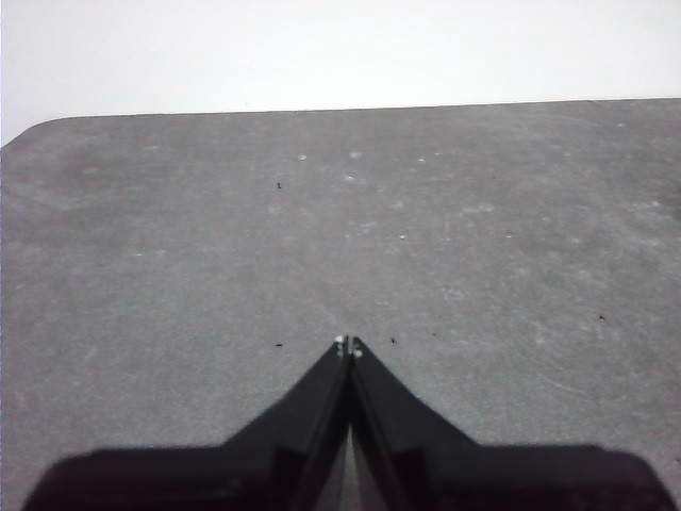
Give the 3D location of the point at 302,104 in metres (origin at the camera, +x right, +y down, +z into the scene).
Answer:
(-0.072, -0.238, 0.761)

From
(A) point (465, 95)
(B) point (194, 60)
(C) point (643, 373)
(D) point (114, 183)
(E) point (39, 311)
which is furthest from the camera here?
(A) point (465, 95)

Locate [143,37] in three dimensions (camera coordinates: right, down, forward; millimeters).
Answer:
(-292, -312, 692)

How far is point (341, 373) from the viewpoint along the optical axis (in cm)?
10.9

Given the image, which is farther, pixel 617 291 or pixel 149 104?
pixel 149 104

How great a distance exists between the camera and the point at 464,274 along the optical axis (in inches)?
15.16

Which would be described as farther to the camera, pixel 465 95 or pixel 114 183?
pixel 465 95

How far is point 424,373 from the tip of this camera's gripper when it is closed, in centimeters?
17.5

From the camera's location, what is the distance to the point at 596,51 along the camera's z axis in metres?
0.748

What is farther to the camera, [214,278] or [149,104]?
[149,104]

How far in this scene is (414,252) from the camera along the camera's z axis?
411mm

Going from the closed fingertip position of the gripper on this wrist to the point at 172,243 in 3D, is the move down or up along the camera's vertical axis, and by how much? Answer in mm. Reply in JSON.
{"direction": "up", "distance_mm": 38}

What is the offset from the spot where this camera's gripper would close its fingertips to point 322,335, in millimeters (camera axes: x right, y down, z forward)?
(-17, 27, 191)

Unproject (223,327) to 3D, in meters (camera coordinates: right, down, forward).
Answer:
(-0.085, 0.049, 0.331)

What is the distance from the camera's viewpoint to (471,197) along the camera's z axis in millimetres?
504

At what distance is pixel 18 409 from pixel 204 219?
23.0cm

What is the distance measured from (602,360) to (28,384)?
13.77 inches

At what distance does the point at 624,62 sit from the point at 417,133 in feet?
1.207

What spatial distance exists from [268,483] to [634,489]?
40 mm

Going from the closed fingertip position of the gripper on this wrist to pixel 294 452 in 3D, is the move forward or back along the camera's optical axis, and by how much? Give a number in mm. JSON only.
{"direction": "back", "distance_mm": 64}

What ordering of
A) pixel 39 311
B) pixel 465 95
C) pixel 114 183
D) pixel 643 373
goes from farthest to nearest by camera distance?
1. pixel 465 95
2. pixel 114 183
3. pixel 39 311
4. pixel 643 373

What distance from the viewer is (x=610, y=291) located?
14.39 inches

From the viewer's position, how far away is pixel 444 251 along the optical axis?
0.413 m

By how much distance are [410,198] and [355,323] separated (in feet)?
0.680

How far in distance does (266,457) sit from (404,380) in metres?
0.243

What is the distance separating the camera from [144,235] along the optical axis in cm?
43.6

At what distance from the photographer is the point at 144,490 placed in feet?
0.171
